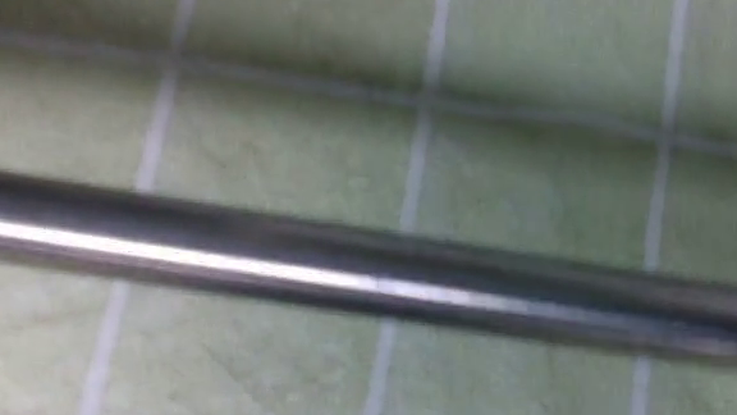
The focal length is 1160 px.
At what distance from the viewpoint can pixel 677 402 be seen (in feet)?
0.673

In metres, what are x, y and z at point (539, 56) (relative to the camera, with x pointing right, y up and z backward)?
(0.034, 0.030, -0.229)

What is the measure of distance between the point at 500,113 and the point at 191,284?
9.5 centimetres

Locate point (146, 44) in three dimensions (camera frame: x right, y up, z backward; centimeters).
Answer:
(-4.1, 3.1, -23.1)

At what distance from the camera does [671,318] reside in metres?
0.143

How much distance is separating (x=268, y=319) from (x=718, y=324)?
9.4 cm

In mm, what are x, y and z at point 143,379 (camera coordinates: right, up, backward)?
(-39, -30, -210)

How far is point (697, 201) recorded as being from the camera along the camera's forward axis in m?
0.218

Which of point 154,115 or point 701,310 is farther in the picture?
point 154,115

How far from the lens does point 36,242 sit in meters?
0.146

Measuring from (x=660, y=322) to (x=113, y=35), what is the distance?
13.1cm

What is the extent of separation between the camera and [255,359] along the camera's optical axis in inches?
8.29

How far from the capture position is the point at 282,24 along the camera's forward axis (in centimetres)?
23.2

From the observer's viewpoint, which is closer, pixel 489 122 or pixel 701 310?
pixel 701 310

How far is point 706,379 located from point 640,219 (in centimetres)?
3.3

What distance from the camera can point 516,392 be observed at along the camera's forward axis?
0.679 ft

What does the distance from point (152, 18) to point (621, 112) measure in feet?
0.300

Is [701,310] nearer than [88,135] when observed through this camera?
Yes

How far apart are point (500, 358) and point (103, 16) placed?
100 millimetres

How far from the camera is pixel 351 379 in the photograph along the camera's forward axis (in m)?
0.209

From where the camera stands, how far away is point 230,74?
0.229m
